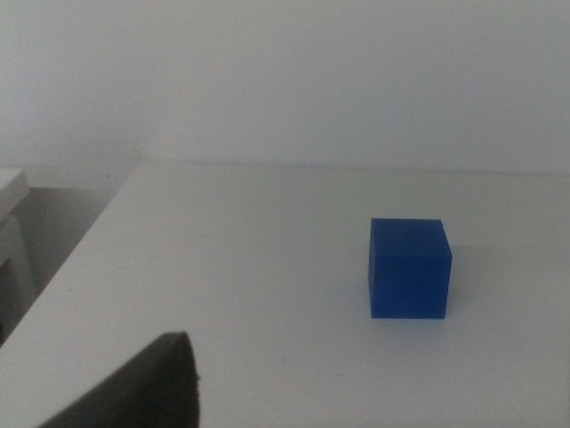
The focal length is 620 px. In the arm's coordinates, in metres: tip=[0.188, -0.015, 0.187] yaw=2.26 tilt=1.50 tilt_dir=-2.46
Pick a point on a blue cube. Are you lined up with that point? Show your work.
Blue cube: at (410, 267)
Going straight down, the gripper lands: below the picture
Error right in the picture: about 0.031 m
Error up in the picture: about 0.243 m
Picture right, in the arm's axes = (cos(yaw), sin(yaw)) = (cos(2.26), sin(2.26)) = (-0.636, 0.772)
Picture up, in the arm's axes = (-sin(yaw), cos(yaw)) = (-0.772, -0.636)
Move = error right * picture right + error up * picture up = 0.031 * (-0.636, 0.772) + 0.243 * (-0.772, -0.636) = (-0.207, -0.131) m
New position = tip + move = (0.188, -0.015) + (-0.207, -0.131) = (-0.019, -0.146) m
Length of the move = sqrt((-0.207)^2 + (-0.131)^2) = 0.245 m
Lined up (within 0.02 m)? 0.245 >= 0.02, so no
